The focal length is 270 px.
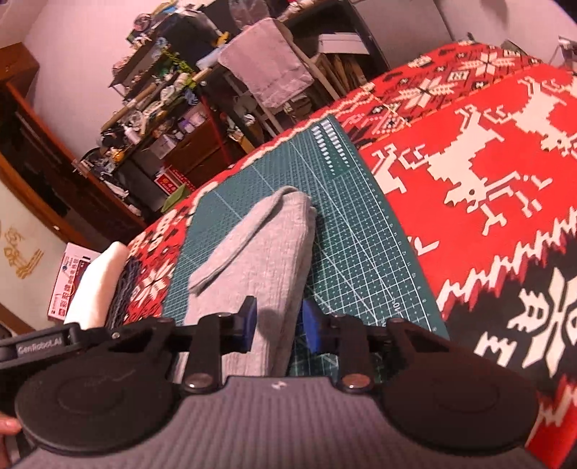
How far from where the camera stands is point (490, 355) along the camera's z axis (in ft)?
0.315

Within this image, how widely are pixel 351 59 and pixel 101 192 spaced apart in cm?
205.1

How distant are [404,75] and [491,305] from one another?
40.5 cm

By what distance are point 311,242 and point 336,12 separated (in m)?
1.585

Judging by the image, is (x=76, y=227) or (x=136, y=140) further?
(x=76, y=227)

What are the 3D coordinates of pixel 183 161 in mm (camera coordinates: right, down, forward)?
(-683, -549, 1812)

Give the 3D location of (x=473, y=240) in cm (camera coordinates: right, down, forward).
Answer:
(12.9, 0.2, 14.2)

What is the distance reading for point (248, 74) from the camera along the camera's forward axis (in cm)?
100.9

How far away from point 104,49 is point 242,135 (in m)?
1.485

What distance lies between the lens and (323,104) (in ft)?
4.866

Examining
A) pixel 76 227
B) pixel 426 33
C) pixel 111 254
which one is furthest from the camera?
pixel 76 227

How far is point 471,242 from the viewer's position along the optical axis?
0.466 ft

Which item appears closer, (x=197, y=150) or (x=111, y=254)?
(x=111, y=254)

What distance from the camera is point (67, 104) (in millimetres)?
1658

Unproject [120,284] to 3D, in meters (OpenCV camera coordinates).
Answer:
(-0.295, 0.089, 0.437)

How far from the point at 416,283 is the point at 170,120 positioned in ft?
6.243

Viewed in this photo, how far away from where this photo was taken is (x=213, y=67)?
4.132 ft

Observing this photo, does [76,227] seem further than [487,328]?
Yes

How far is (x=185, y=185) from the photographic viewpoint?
6.148ft

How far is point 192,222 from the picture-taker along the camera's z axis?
1.489 ft

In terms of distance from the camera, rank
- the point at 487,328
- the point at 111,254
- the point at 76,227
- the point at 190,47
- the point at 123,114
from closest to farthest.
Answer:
the point at 487,328 < the point at 111,254 < the point at 190,47 < the point at 123,114 < the point at 76,227

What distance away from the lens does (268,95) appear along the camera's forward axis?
3.501 feet

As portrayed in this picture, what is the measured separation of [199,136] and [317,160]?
1.568 m
